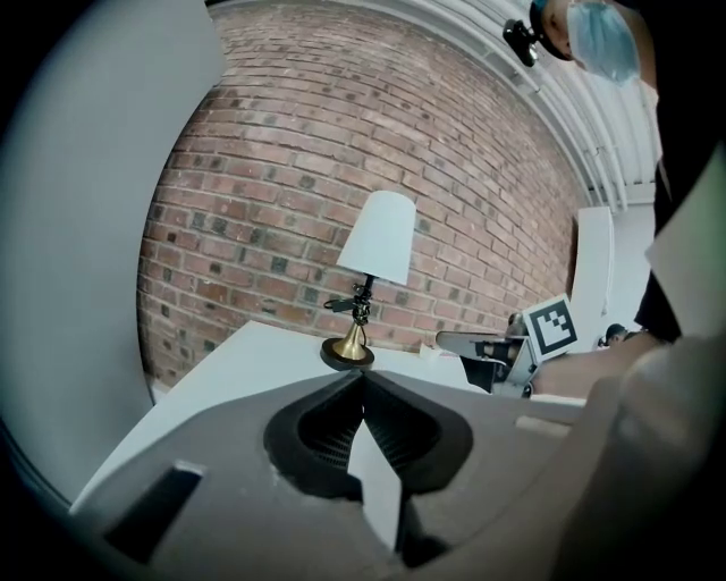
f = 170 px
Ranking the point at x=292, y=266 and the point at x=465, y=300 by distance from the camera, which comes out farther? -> the point at x=465, y=300
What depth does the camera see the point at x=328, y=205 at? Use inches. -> approx. 16.8 inches
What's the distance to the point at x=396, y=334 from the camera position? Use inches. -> approx. 20.6 inches
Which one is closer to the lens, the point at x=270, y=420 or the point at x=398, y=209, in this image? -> the point at x=270, y=420
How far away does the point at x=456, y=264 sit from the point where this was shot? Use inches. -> approx. 21.2 inches
